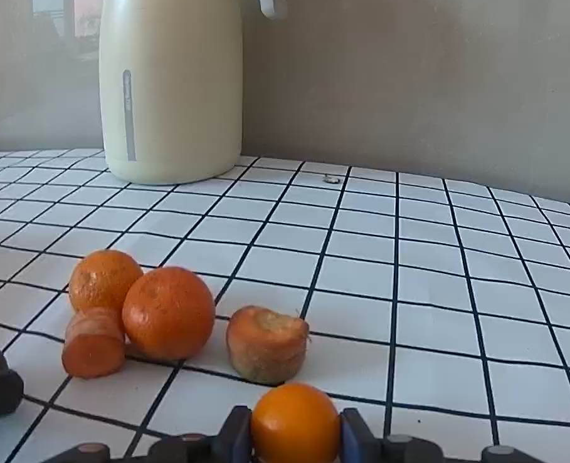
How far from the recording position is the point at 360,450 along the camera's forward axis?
0.320 ft

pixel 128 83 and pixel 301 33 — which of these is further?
pixel 301 33

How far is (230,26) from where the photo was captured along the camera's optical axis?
0.38m

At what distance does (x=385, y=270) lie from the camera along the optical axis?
0.943 feet

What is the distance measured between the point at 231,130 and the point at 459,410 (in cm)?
32.0

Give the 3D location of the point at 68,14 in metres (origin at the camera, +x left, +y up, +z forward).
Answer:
(0.264, 0.278, 0.491)

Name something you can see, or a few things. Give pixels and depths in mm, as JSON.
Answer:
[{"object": "small smooth orange fruit", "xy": [296, 431], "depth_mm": 122}]

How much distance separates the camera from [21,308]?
239mm

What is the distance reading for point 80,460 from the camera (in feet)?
0.25

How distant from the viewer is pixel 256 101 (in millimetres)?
490

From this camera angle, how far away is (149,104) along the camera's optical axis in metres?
0.37

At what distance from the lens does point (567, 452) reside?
0.15 metres

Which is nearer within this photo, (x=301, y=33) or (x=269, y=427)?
(x=269, y=427)

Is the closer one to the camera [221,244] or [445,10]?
[221,244]

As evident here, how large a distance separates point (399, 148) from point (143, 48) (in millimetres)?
271

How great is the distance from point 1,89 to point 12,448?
56.9 cm

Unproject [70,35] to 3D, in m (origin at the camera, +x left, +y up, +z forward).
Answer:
(0.261, 0.252, 0.500)

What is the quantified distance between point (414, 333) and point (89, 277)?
0.543ft
